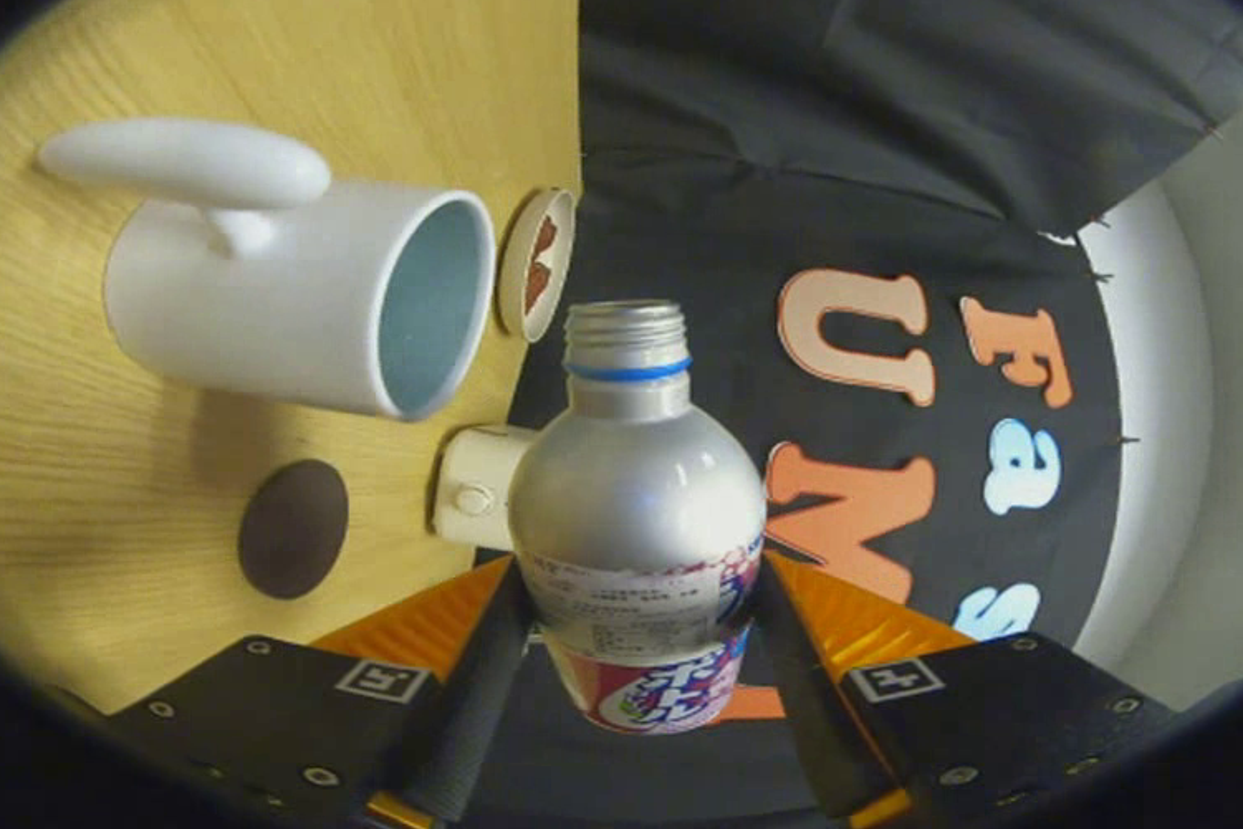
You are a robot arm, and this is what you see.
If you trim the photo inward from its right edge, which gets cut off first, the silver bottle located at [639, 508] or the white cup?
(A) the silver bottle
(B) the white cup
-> A
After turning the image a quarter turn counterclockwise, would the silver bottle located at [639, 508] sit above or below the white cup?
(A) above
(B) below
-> A
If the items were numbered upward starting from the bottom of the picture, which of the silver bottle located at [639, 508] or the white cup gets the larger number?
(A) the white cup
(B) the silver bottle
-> A
